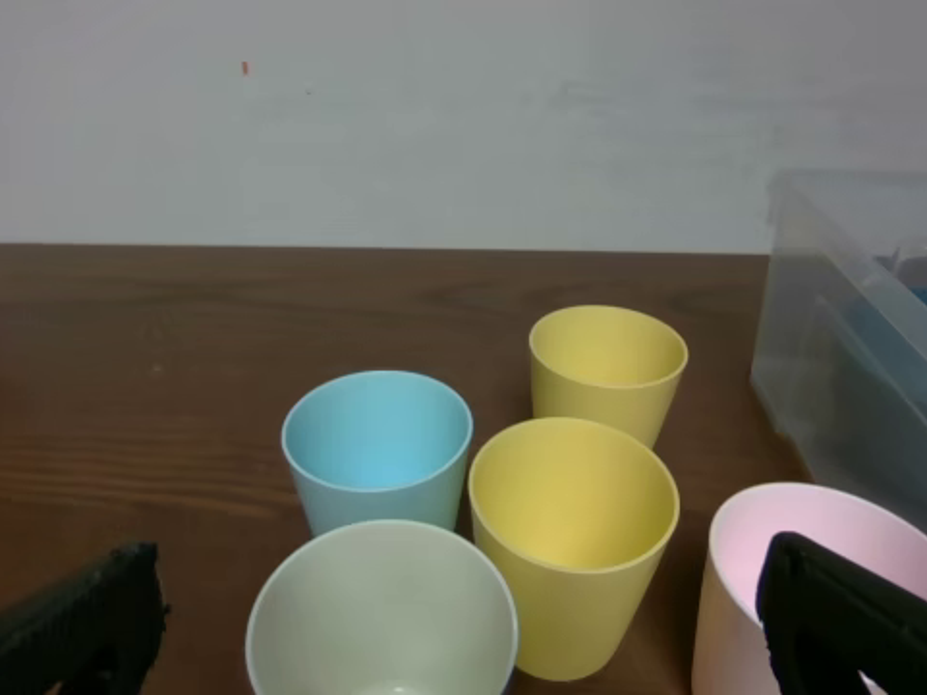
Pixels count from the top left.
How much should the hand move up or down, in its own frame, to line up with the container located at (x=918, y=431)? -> The gripper should go 5.1 cm down.
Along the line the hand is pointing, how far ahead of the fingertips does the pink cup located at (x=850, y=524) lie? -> Looks like 10.0 cm.
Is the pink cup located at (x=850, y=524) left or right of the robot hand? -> The pink cup located at (x=850, y=524)? right.
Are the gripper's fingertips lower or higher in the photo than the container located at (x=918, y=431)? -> The gripper's fingertips are lower in the photo.
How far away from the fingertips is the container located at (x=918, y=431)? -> My estimate: 20.8 cm.
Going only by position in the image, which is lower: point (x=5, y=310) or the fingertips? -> In the image, the fingertips appear lower than point (x=5, y=310).
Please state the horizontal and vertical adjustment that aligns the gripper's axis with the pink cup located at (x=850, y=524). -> You'd move 14.3 cm right and 8.1 cm down.
